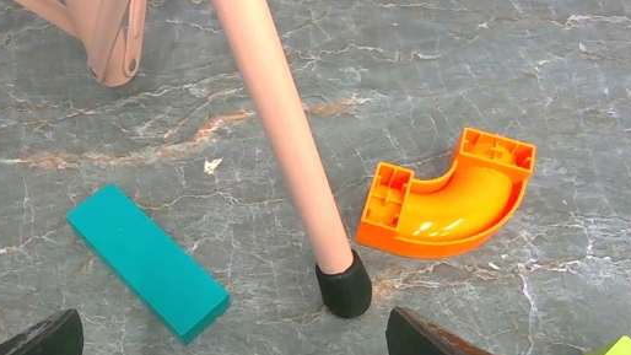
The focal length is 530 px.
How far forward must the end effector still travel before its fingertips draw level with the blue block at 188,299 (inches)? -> 1.5 inches
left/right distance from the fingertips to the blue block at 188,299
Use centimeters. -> left: 1.9 centimeters
